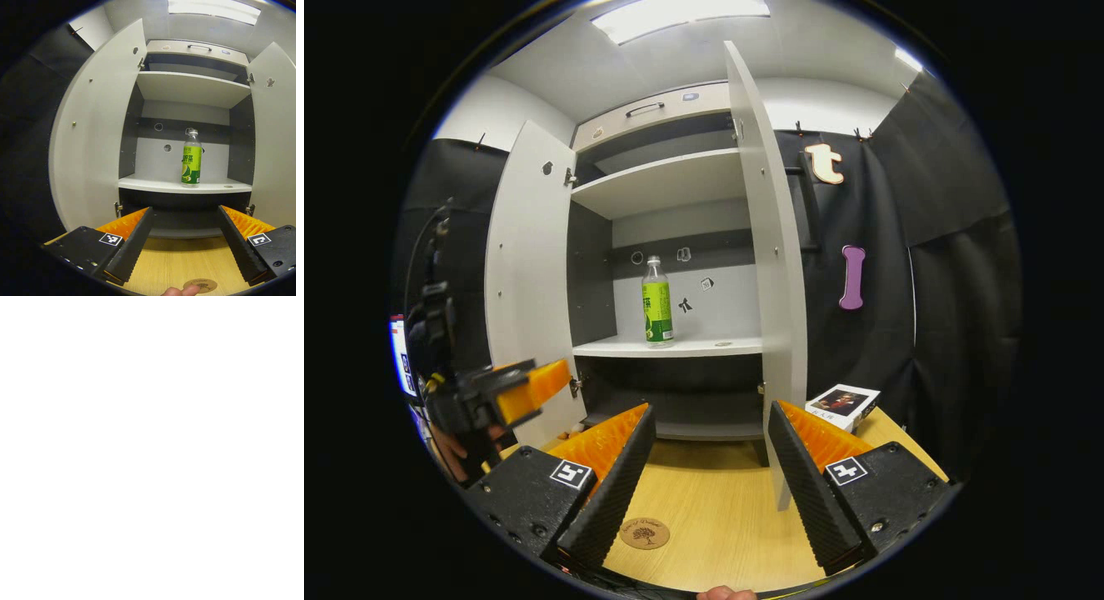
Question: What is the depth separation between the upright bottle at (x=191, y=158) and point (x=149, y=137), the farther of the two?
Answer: Approx. 26.0 centimeters.

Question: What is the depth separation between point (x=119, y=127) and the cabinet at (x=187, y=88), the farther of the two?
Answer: Approx. 11.7 centimeters.

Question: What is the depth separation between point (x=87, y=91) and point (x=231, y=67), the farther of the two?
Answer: Approx. 21.1 centimeters.

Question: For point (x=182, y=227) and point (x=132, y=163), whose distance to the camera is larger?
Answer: Point (x=132, y=163).

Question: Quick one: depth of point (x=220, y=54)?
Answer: Approx. 37.7 centimeters.

